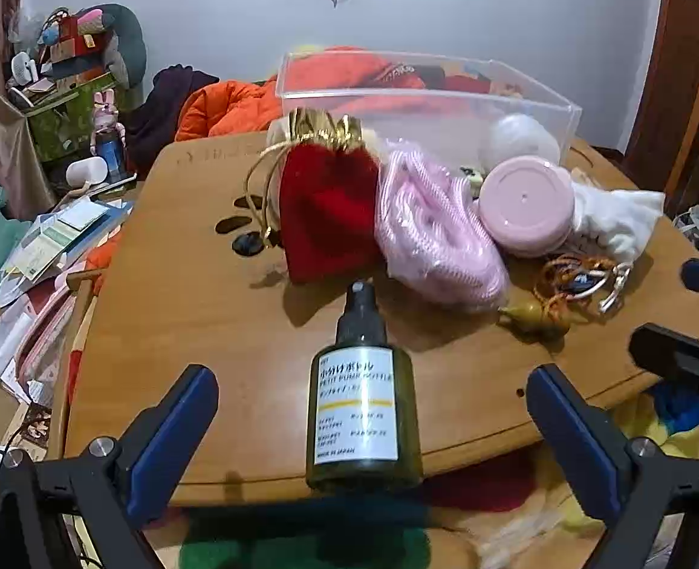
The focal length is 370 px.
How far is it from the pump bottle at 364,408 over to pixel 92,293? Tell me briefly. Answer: Roughly 41.8cm.
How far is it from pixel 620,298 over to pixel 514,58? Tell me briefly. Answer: Roughly 205.3cm.
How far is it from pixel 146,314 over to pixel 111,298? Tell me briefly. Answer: Roughly 3.3cm.
